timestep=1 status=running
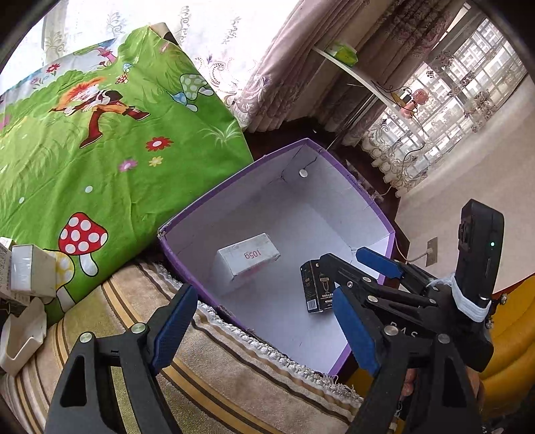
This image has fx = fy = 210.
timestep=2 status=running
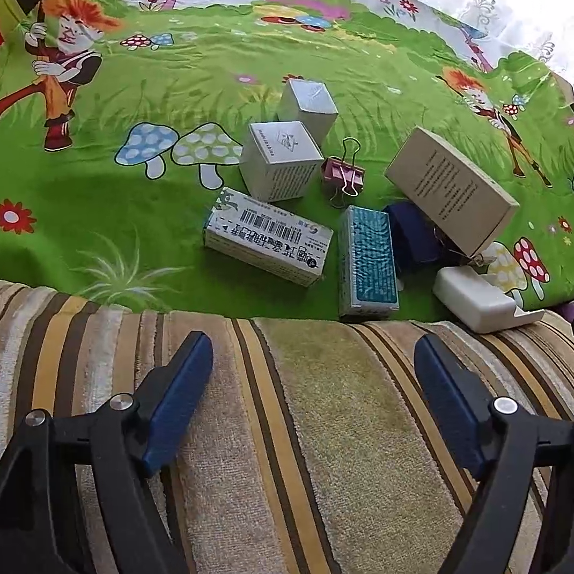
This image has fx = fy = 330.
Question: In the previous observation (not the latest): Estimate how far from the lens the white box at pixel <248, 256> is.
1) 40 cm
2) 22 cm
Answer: 2)

